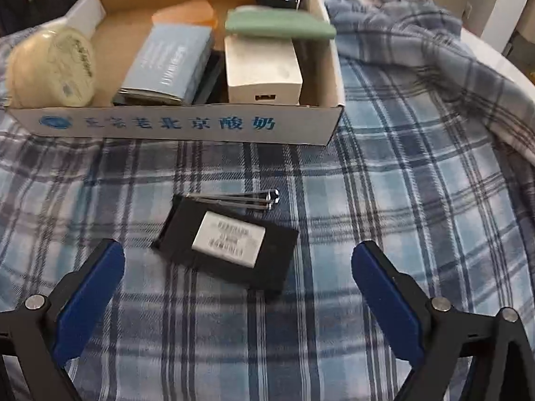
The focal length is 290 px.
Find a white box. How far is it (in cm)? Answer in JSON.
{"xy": [264, 73], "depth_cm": 16.3}
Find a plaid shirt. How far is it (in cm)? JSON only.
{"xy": [441, 164], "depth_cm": 16.5}
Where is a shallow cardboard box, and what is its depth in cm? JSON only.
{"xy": [113, 14], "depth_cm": 28.2}
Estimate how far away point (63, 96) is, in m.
0.171
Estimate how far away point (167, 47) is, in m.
0.184
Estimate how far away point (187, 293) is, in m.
0.135
